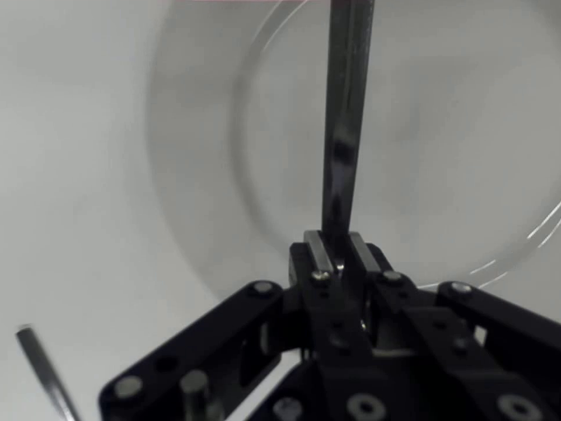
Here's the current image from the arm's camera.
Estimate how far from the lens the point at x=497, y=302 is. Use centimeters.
Around 11.8 cm
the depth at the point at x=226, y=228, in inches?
Around 8.4 in
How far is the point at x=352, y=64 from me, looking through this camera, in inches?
Around 5.8 in
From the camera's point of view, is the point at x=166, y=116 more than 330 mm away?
No
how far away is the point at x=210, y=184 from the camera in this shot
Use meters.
Around 0.207 m
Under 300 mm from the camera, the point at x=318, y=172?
Yes
